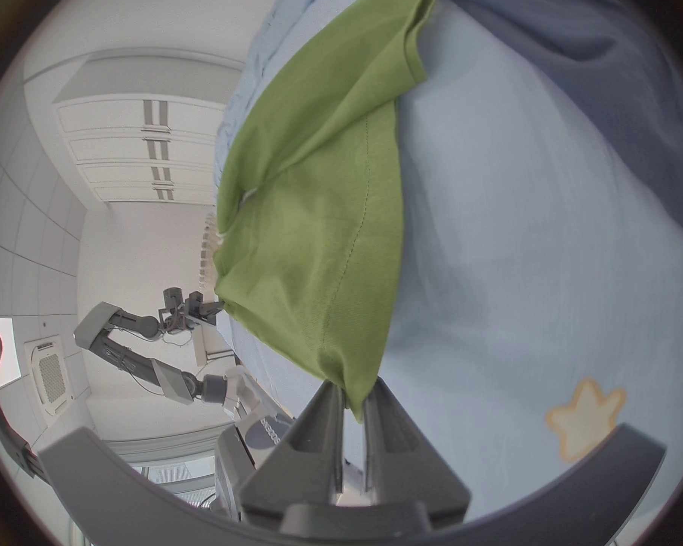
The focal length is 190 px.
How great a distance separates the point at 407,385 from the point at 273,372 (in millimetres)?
226

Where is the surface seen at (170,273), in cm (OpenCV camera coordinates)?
(-245.9, 0.1, 226.4)

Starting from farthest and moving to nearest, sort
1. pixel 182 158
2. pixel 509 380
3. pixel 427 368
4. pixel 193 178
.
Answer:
pixel 193 178 → pixel 182 158 → pixel 427 368 → pixel 509 380

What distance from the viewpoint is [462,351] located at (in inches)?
2.84

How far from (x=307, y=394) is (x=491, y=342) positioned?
184mm

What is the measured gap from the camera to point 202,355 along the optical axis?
8.563 feet

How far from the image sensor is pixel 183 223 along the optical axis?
2.116 m

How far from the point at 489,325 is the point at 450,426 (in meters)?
0.057

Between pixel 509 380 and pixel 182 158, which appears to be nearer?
pixel 509 380

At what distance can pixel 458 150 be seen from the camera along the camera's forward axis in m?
0.071

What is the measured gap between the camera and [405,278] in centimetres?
9.5

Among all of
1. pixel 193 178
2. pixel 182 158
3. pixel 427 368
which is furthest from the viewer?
pixel 193 178

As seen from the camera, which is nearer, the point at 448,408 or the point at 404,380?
the point at 448,408

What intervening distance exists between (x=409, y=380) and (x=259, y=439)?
0.260m

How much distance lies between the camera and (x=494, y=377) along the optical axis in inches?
2.37

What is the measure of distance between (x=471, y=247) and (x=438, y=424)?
3.50 inches

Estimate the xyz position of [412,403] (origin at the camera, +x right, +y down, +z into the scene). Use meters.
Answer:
(0.039, 0.071, 0.090)

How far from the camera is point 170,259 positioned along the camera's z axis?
7.190 feet

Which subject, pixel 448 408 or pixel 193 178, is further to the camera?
pixel 193 178

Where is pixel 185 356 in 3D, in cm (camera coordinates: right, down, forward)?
(-246.4, 128.7, 241.4)

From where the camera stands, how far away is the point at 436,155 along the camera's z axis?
7.9 centimetres

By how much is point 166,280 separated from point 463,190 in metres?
3.393

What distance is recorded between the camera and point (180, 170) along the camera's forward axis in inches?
56.43
